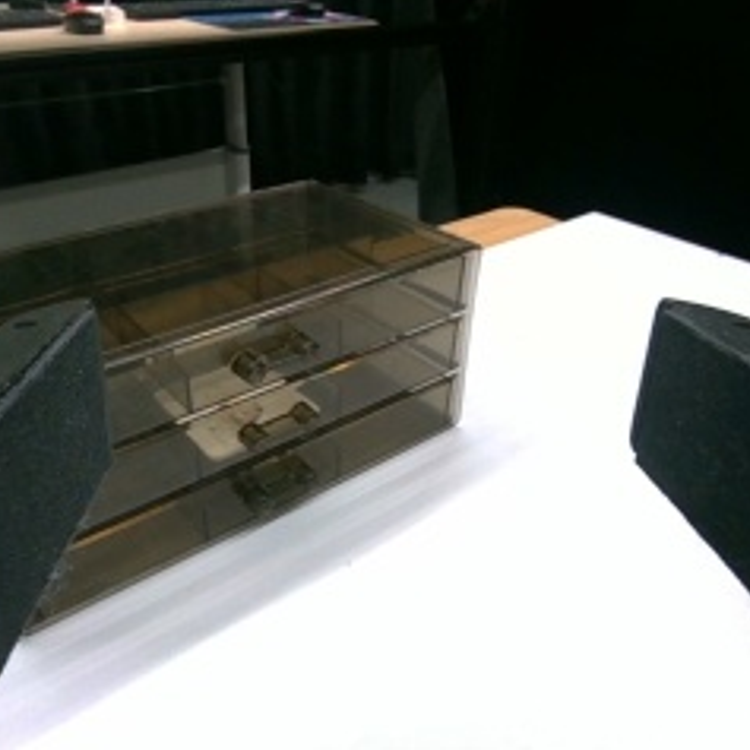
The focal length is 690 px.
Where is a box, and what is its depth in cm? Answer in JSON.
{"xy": [283, 299], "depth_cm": 27.1}
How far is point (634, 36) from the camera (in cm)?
115.0
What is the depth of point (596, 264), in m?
0.569
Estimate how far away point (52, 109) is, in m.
1.963
